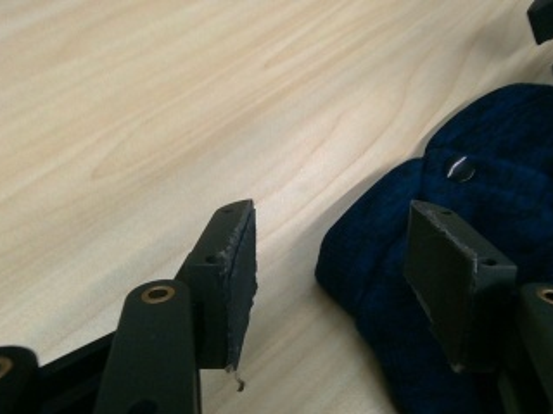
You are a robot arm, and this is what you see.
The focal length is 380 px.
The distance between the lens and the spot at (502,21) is 23.4 centimetres.
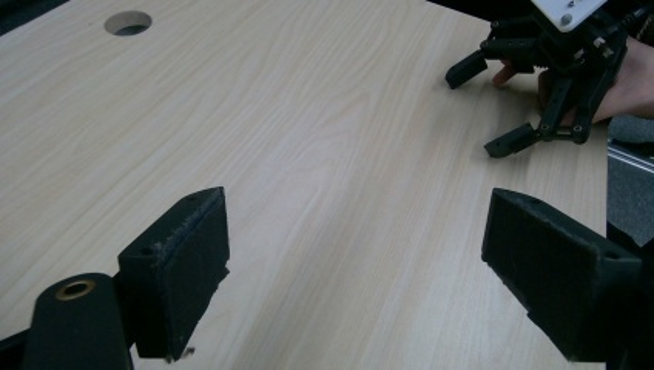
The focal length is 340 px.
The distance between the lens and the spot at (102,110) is 30.4 centimetres.
